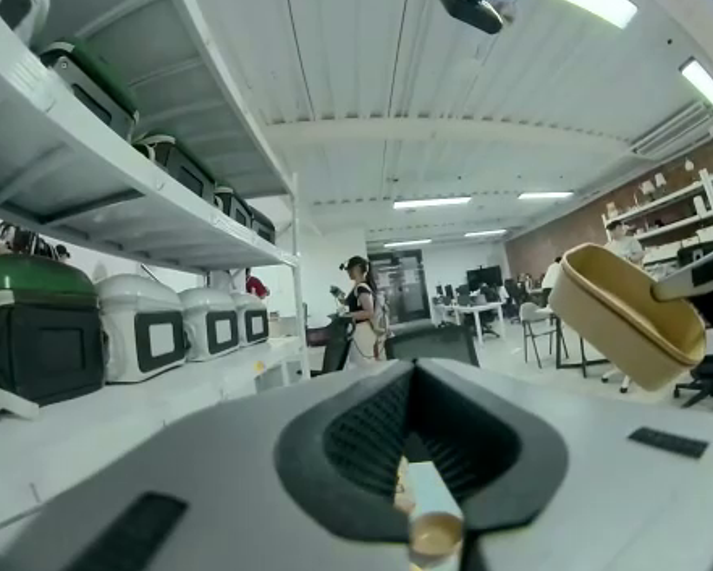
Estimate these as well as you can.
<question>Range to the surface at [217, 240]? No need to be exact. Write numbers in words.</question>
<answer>seventy-six centimetres</answer>
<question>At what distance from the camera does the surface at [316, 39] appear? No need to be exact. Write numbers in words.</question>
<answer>one hundred seventeen centimetres</answer>
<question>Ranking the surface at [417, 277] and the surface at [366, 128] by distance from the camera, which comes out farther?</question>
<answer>the surface at [417, 277]</answer>
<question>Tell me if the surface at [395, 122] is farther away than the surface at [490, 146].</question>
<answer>no</answer>
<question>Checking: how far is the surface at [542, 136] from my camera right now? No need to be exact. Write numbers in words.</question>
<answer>one hundred ninety-four centimetres</answer>
